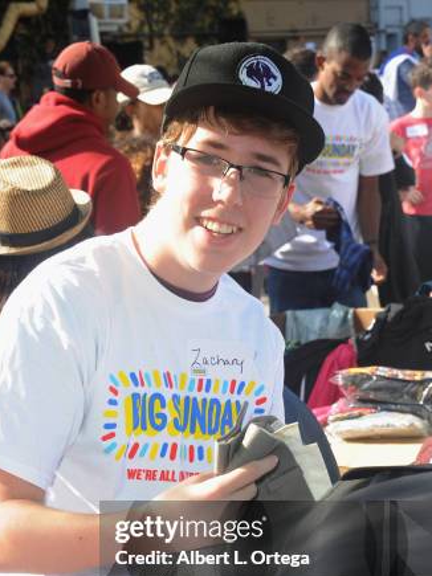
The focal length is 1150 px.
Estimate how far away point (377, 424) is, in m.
3.393
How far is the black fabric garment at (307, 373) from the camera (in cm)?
425.8
